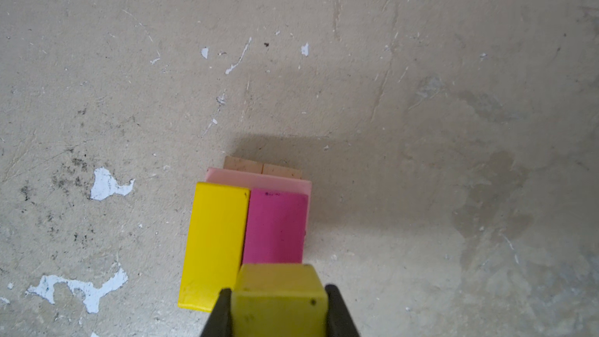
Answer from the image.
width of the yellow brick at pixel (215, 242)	1.1in
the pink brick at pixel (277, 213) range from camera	5.2in
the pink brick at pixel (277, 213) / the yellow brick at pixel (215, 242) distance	1.3in
